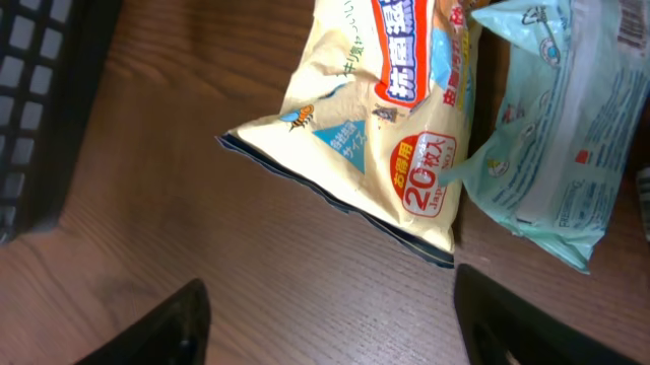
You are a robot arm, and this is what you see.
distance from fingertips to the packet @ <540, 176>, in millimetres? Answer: 98mm.
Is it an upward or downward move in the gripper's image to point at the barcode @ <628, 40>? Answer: Up.
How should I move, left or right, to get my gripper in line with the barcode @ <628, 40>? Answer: Right.
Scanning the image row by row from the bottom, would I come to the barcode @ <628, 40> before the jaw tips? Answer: No.
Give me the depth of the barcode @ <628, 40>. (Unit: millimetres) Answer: 127mm.
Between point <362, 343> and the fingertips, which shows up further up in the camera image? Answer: The fingertips.
